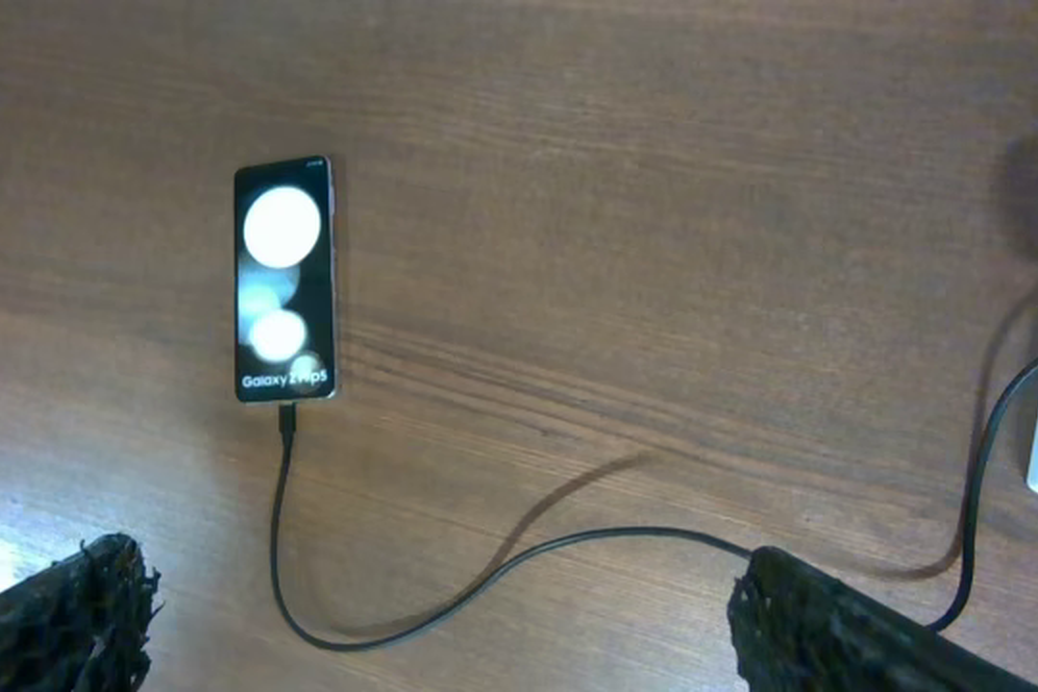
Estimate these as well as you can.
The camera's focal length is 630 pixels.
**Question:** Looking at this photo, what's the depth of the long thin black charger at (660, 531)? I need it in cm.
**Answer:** Roughly 35.1 cm.

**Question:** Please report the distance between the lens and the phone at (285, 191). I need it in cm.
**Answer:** Roughly 42.5 cm.

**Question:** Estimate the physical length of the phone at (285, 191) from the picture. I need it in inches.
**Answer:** Roughly 6.4 in.

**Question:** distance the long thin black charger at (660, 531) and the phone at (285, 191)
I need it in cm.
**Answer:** Roughly 32.1 cm.

